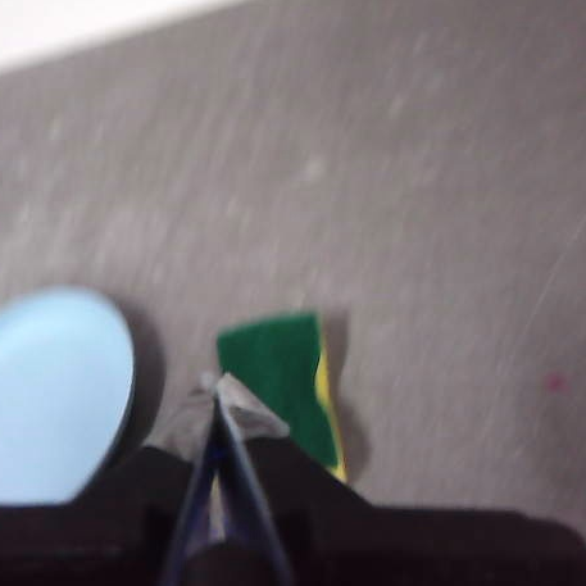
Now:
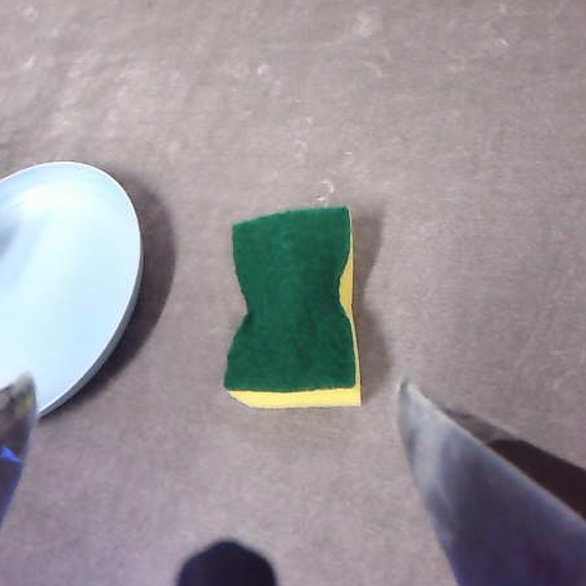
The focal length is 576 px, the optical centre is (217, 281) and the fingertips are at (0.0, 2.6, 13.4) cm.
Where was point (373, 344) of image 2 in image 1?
[353, 431]
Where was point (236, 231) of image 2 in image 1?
[220, 339]
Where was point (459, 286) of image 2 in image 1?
[421, 375]
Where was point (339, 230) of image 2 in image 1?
[310, 331]
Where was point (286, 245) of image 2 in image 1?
[265, 348]
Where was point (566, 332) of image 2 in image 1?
[518, 407]
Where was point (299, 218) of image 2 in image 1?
[274, 323]
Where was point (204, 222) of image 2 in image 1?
[190, 335]
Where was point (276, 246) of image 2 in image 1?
[256, 349]
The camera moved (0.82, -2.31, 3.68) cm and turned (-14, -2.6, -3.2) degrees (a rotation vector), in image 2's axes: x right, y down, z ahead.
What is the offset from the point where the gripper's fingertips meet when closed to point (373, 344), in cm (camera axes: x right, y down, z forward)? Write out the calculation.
Same point in image 1: (353, 431)
Lens distortion: small
Corrected for the turn = (353, 431) rotated by (14, 2.6, 3.2) degrees = (371, 296)
Parallax in y = 296 - 344 = -48 px
Pixels from centre = 296 - 281 = 15 px
Depth = (focal length * move down - pixels from centre * move ahead) / parallax = (576 * (-2.31) - 15 * 3.68) / (-48) = (-1330.56 - 55.2) / (-48) = -1385.76 / (-48) = 28.9 cm
Right of the camera = (x - centre x) * depth / focal length = (373 - 217) * 28.9 / 576 = 7.8 cm
Down from the camera = (y - centre y) * depth / focal length = (344 - 281) * 28.9 / 576 = 3.2 cm
From the fingertips = (right, down, depth) - fingertips = (7.8, 3.2, 28.9) - (0.0, 2.6, 13.4) = (7.8, 0.6, 15.5) cm
Between the fingers? no
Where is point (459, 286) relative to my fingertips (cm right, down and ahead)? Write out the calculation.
Same point in image 1: (421, 375)
Lens distortion: small
Corrected for the turn = (421, 375) rotated by (14, 2.6, 3.2) degrees = (447, 246)
Parallax in y = 246 - 286 = -40 px
Pixels from centre = 246 - 281 = -35 px
Depth = (focal length * move down - pixels from centre * move ahead) / parallax = (576 * (-2.31) - (-35) * 3.68) / (-40) = (-1330.56 - (-128.8)) / (-40) = -1201.76 / (-40) = 30.0 cm
Right of the camera = (x - centre x) * depth / focal length = (459 - 217) * 30.0 / 576 = 12.6 cm
Down from the camera = (y - centre y) * depth / focal length = (286 - 281) * 30.0 / 576 = 0.3 cm
From the fingertips = (right, down, depth) - fingertips = (12.6, 0.3, 30.0) - (0.0, 2.6, 13.4) = (12.6, -2.3, 16.6) cm
Between the fingers? no
